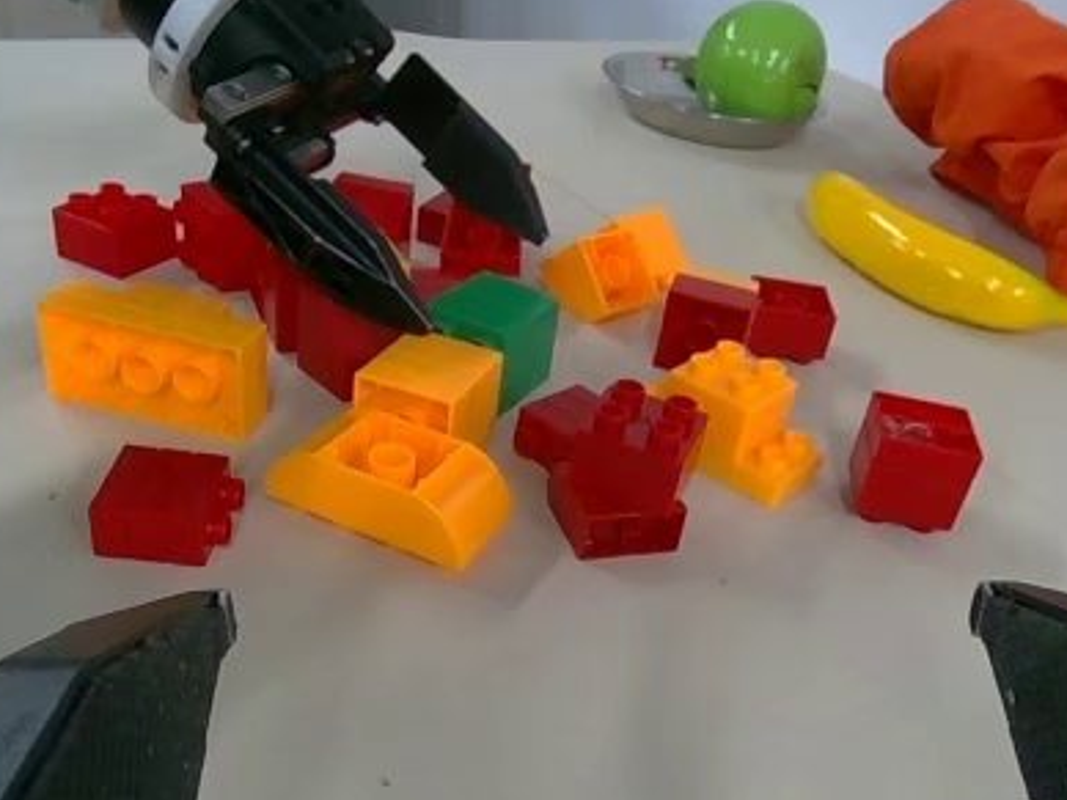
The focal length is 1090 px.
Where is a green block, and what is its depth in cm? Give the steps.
Pixel: (493, 312)
Opposite edges: (472, 279), (544, 380)
Apparent span = √((544 - 472)² + (380 - 279)²) = 124 px
True span ≈ 4.0 cm
Distance = focal length × true span / apparent span = 1090 × 4.0 / 124 = 35.2 cm
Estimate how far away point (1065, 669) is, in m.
0.09
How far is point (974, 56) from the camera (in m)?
0.57
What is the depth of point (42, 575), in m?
0.26
